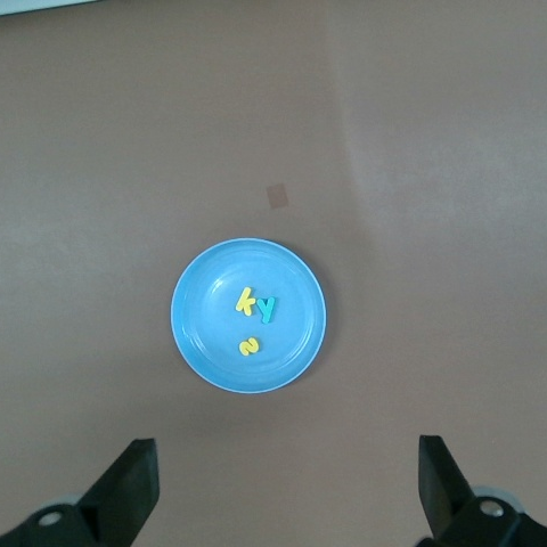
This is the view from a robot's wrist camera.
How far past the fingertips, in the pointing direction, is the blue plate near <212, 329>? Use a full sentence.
The blue plate near <212, 329> lies ahead of the gripper tips, along the gripper axis, by 41.2 centimetres.

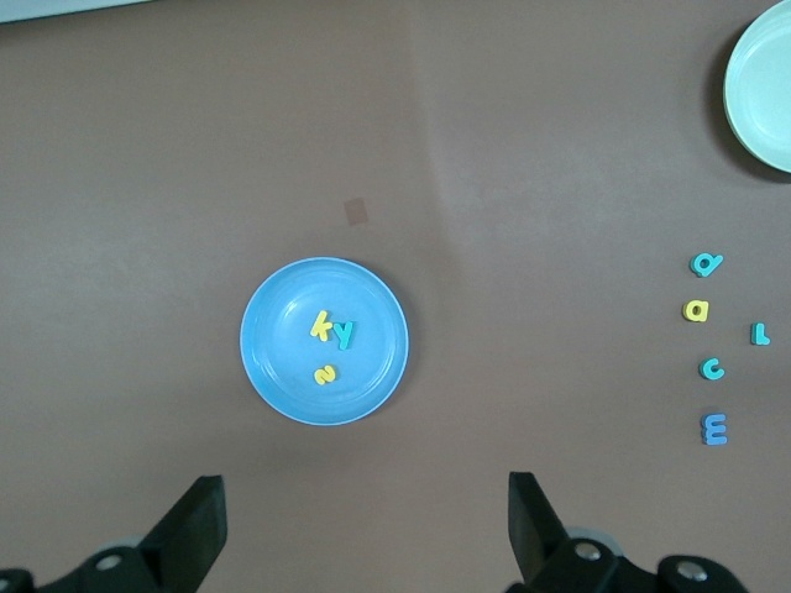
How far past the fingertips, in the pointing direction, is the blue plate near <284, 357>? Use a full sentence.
The blue plate near <284, 357> lies ahead of the gripper tips, along the gripper axis, by 41.2 centimetres.

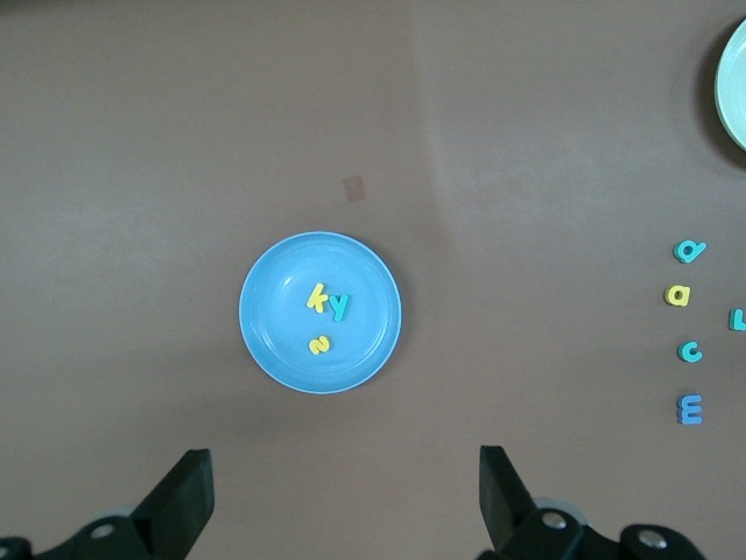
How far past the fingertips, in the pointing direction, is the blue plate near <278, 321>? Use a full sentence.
The blue plate near <278, 321> lies ahead of the gripper tips, along the gripper axis, by 40.3 centimetres.

